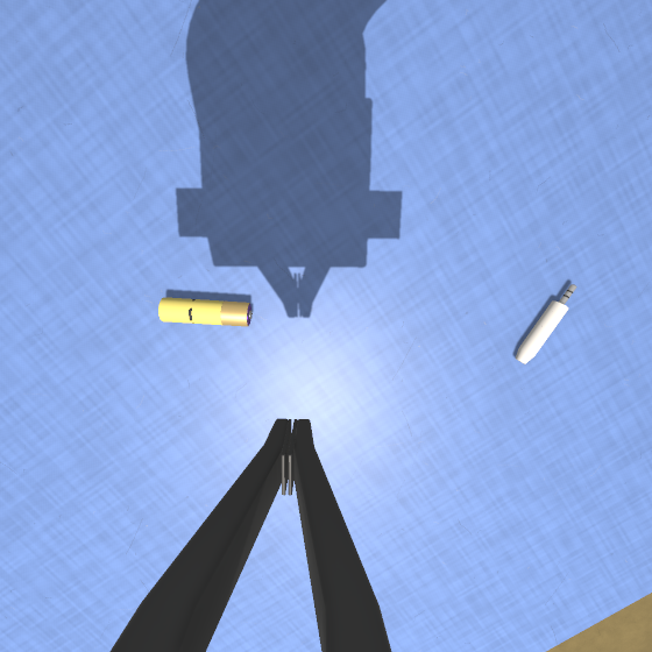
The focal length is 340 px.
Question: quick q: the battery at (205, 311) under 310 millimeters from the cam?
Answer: yes

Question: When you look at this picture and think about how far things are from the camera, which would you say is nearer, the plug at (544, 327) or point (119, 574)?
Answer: the plug at (544, 327)

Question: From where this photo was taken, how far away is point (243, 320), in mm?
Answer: approx. 194 millimeters

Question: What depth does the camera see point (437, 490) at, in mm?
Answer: approx. 237 millimeters

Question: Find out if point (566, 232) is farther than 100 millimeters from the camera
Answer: yes

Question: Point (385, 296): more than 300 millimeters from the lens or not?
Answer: no

